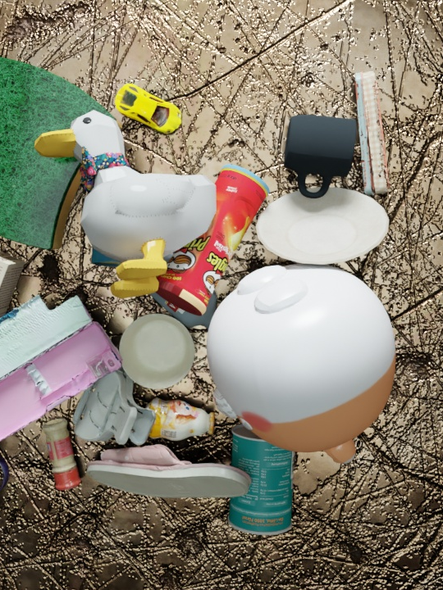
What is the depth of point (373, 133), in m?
1.103
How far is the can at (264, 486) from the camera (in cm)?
115.6
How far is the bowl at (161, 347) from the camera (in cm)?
116.6
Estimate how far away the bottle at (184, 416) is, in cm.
117.4
